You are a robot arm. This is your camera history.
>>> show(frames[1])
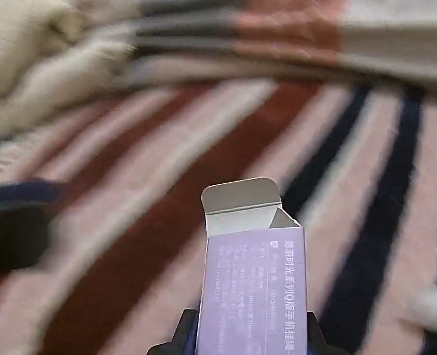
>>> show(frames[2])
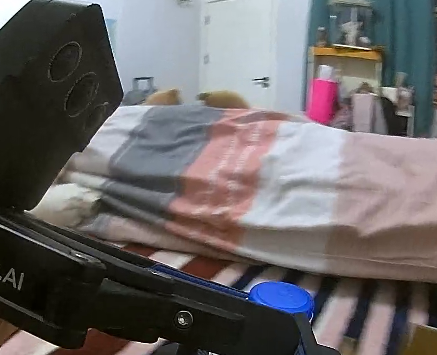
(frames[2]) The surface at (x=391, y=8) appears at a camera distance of 2248 mm.
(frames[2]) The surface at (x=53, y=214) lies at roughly 668 mm from the camera.
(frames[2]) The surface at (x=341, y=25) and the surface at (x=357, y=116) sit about 888 mm from each other.
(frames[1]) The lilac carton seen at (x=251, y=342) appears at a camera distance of 96 mm.
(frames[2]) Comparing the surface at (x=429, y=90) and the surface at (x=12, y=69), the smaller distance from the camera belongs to the surface at (x=12, y=69).
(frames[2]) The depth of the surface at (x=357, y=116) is 2404 mm.
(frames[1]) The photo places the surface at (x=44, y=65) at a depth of 543 mm.
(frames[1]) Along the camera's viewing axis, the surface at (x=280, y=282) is 111 mm out.
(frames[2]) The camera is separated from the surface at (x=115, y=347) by 364 mm.
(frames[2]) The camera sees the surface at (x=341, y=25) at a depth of 2500 mm.
